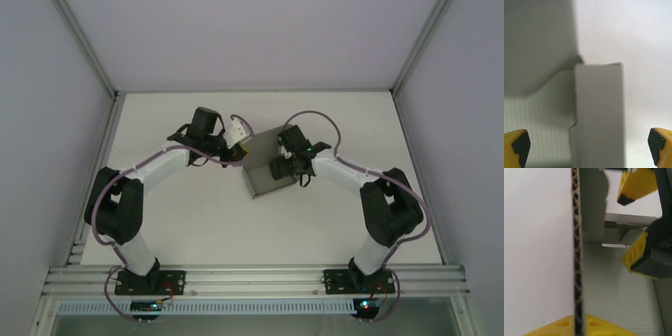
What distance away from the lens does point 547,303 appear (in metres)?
0.227

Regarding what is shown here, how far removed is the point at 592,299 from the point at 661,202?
0.137m

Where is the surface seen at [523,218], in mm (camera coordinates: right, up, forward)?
(-109, 58, 291)

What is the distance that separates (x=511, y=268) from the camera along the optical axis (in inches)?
9.66

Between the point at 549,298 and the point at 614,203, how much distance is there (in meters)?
0.201

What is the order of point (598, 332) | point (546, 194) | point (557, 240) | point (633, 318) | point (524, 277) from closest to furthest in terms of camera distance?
point (598, 332)
point (633, 318)
point (524, 277)
point (557, 240)
point (546, 194)

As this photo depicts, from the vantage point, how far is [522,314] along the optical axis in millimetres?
216

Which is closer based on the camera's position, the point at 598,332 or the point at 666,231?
the point at 598,332

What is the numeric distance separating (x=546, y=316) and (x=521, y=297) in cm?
4.2

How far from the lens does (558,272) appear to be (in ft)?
0.820

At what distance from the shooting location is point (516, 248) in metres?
0.262

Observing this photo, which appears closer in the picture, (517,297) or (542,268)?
(517,297)

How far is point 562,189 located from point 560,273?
170 mm

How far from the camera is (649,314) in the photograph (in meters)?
0.222

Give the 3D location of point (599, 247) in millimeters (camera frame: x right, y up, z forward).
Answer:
(16, 5, 245)

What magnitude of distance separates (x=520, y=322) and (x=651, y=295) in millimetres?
172

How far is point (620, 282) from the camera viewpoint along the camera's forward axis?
232 mm

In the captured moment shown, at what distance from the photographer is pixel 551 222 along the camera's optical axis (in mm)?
291

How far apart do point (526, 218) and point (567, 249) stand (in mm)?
92

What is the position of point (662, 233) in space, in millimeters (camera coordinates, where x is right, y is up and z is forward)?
(50, 13, 124)

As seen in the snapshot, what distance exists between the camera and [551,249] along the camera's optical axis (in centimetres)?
26.7

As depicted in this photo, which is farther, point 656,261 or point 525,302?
point 525,302

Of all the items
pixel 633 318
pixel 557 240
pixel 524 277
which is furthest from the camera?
pixel 557 240
